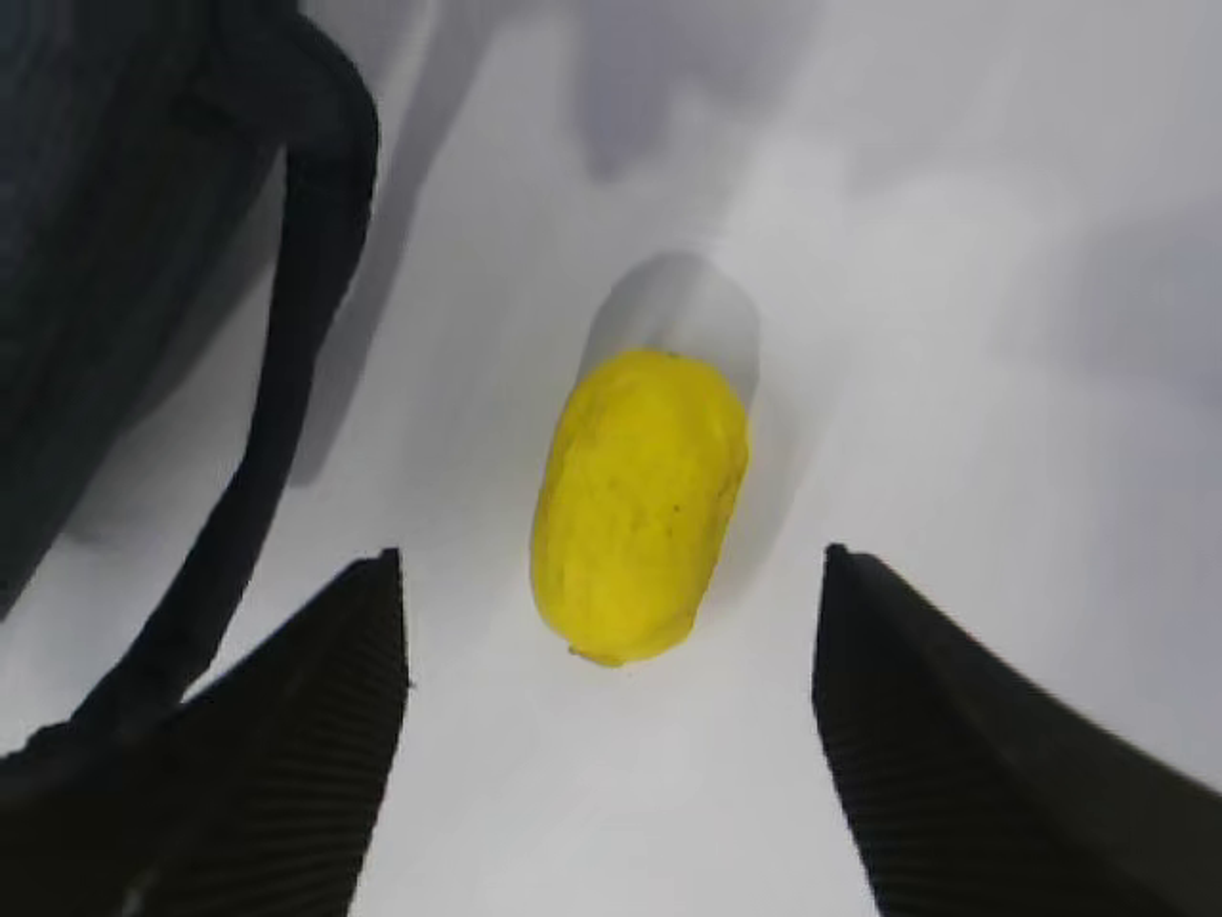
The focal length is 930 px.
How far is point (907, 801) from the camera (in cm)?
9.2
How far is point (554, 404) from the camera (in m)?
0.232
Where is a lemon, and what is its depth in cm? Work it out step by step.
Pixel: (646, 463)
Endpoints: (585, 656), (680, 356)
Span in the image = sqrt((680 - 585)^2 + (656 - 356)^2) = 315 px
Real span ≈ 6.7 cm
Depth = focal length * real span / span in the image = 930 * 6.7 / 315 = 19.8 cm
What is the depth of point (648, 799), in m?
0.230
